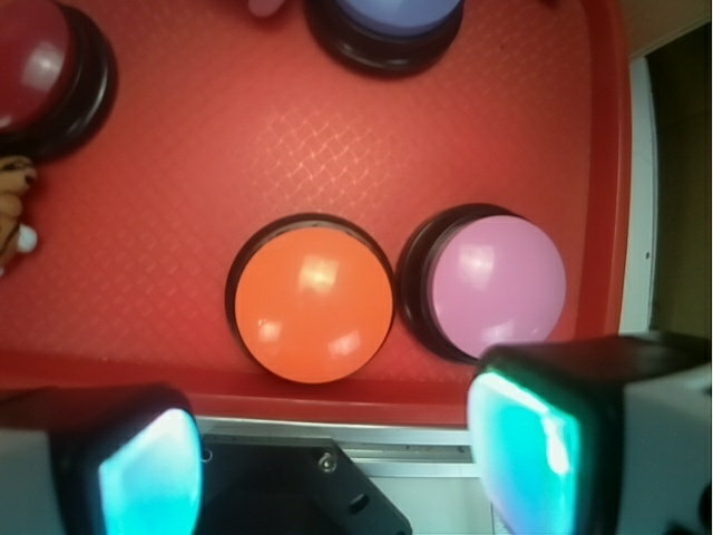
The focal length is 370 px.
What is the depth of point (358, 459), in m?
0.192
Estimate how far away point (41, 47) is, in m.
0.150
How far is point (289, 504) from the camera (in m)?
0.180
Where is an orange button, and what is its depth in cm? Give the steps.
Position in the image: (313, 295)
Edge pixels: (310, 219), (310, 382)
Span in the image = 382 - 219 = 163 px
Physical span ~ 7.6 cm
Distance = focal length * physical span / span in the image = 370 * 7.6 / 163 = 17.3 cm
